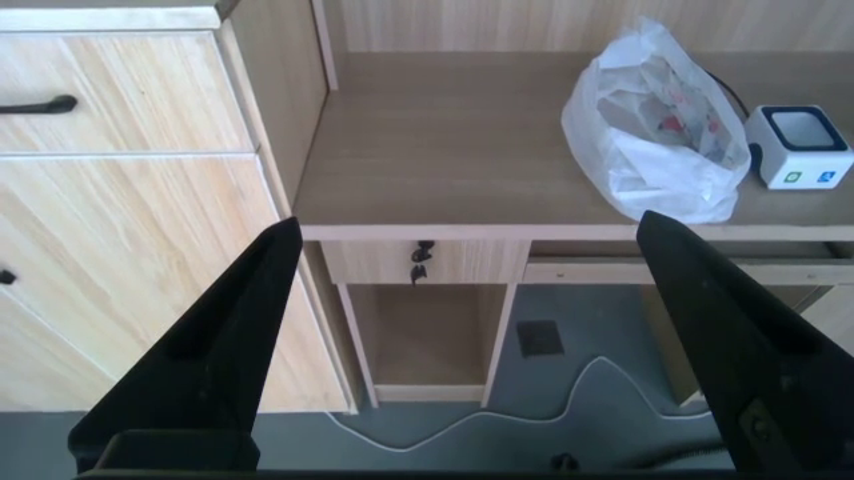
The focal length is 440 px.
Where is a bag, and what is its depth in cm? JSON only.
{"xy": [655, 120], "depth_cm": 69.2}
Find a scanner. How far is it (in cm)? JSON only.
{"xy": [801, 144], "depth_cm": 57.8}
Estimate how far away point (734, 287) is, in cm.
9.2
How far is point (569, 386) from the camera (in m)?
1.09
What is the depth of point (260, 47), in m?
0.45
